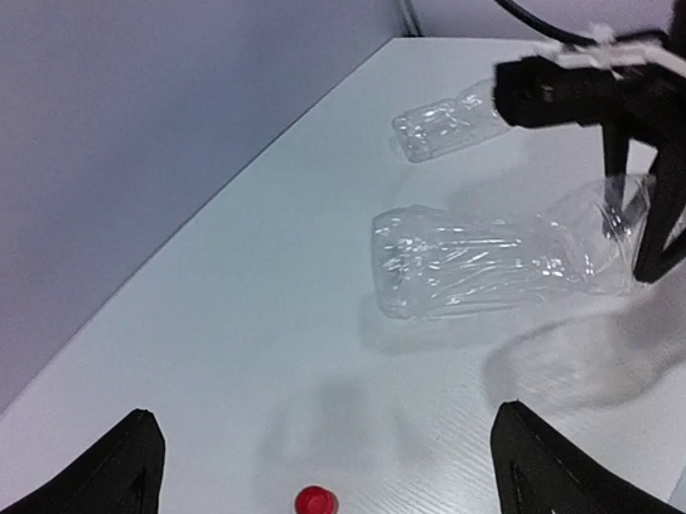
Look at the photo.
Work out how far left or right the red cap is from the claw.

0.3 centimetres to the right

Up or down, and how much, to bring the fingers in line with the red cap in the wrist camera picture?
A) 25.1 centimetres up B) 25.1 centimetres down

B)

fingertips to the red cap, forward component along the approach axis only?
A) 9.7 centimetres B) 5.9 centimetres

A)

